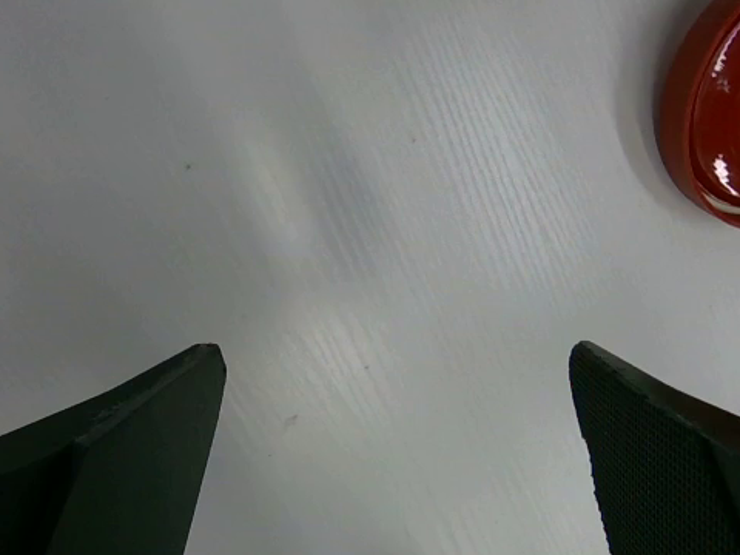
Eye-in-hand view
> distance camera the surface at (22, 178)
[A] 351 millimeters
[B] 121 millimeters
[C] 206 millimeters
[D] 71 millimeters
[C] 206 millimeters
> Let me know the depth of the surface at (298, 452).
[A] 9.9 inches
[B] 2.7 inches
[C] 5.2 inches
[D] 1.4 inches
[A] 9.9 inches
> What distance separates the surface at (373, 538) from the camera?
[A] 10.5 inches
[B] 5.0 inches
[A] 10.5 inches
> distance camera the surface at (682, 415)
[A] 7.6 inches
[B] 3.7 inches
[B] 3.7 inches
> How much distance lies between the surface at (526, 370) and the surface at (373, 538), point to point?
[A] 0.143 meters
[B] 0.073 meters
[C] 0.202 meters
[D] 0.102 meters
[D] 0.102 meters
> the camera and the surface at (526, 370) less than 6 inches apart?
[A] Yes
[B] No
[B] No
